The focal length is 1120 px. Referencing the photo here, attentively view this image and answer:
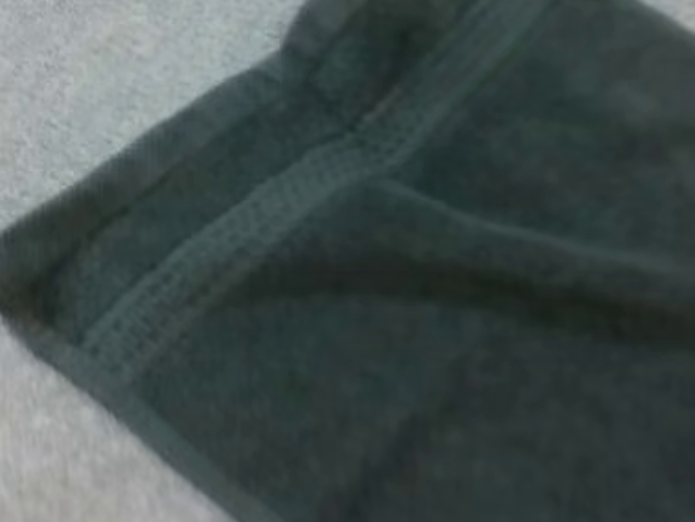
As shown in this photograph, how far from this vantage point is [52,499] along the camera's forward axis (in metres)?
0.331

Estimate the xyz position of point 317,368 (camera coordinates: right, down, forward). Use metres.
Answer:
(-0.009, 0.034, 0.355)

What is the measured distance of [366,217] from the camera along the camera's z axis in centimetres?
37.2

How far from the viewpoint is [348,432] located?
34.9 centimetres

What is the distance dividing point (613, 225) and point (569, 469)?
8.9 cm

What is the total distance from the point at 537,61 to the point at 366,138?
78mm

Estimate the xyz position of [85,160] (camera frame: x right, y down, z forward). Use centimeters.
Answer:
(-8.4, -3.2, 37.0)

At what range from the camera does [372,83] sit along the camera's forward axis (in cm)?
39.1

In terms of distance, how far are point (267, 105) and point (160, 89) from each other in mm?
36

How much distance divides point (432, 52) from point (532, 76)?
0.040m

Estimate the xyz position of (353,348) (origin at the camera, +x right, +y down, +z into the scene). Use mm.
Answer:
(2, 28, 359)

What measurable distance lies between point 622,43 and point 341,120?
0.120 m

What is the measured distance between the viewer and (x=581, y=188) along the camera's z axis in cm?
39.2

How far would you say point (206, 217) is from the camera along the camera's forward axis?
14.39 inches

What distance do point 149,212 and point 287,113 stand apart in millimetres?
57

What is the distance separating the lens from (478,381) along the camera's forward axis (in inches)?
14.23

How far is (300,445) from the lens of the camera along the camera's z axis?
34.4 cm

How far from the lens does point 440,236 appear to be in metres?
0.372
